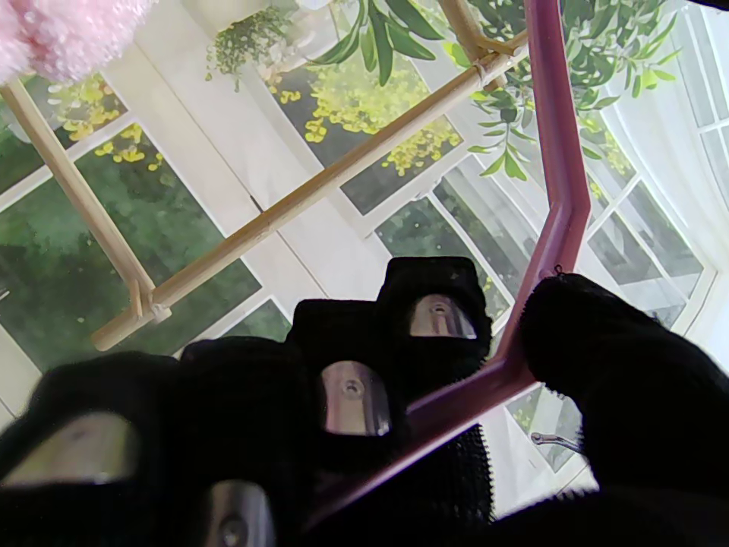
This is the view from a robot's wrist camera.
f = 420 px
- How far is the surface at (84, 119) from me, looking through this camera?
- 37.2 cm
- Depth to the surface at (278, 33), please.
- 43.8 cm
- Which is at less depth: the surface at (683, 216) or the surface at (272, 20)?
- The surface at (272, 20)
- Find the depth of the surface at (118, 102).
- 38.2 cm
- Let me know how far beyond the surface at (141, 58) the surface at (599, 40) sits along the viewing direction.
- 18.8 cm
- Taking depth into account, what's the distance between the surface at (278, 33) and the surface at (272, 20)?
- 1.5 cm
